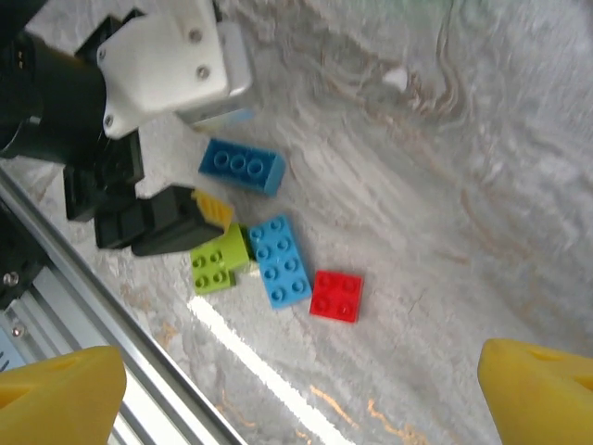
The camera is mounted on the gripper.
The light blue brick near (x=281, y=261) has a depth from the camera of 26 cm.
From the lens, the red brick near (x=335, y=296) is about 25 cm away.
From the viewpoint of this photo, the aluminium rail near (x=56, y=306) is 34 cm away.
In this image, the depth of the spot at (x=534, y=271) is roughly 23 cm.
The range from the camera to the spot at (x=36, y=72) is 16 cm.
The depth of the lime green brick near (x=218, y=262) is 29 cm.
